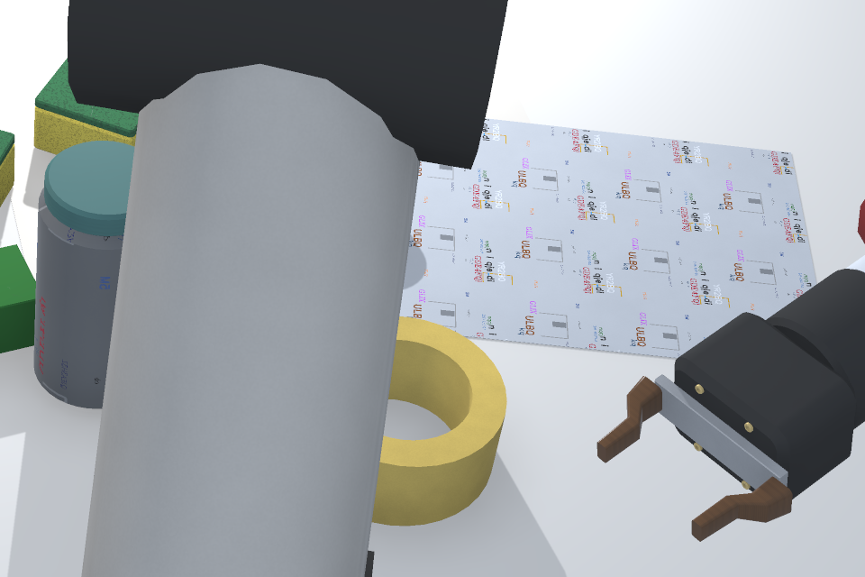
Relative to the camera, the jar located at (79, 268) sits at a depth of 4 feet.
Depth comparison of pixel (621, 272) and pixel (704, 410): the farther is pixel (621, 272).
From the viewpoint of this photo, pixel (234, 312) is 2 feet away.
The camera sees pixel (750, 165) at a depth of 5 feet.
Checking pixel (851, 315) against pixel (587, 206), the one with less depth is pixel (851, 315).
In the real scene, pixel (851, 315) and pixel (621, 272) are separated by 1 foot, point to point.
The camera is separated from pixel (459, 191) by 5 feet.
